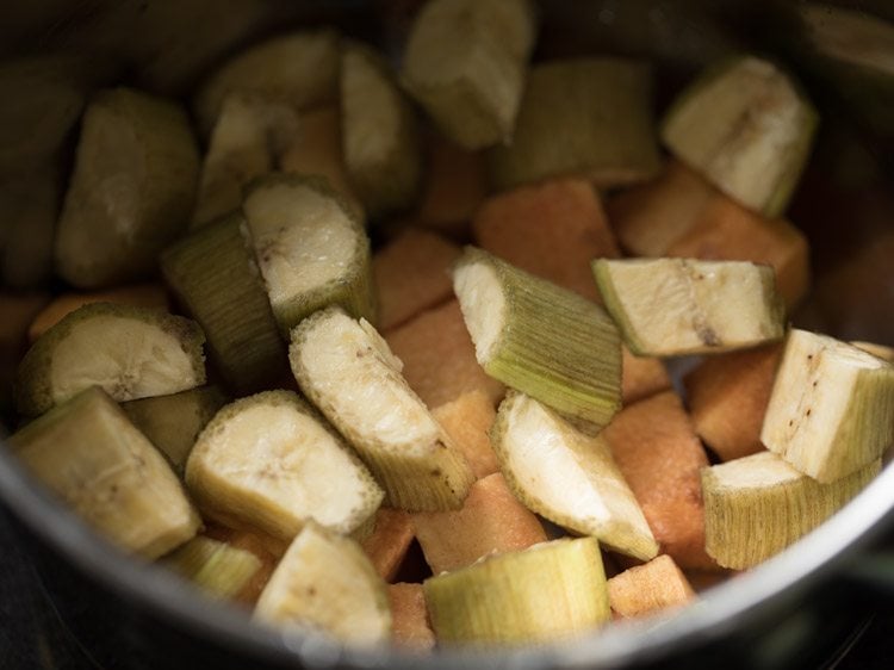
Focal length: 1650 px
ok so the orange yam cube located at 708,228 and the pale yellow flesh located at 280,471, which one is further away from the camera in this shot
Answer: The orange yam cube is deeper.
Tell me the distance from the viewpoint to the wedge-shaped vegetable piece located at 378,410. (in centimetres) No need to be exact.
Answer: About 30 centimetres.
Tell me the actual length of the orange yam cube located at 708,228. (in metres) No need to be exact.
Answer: I'd say 0.04 metres.
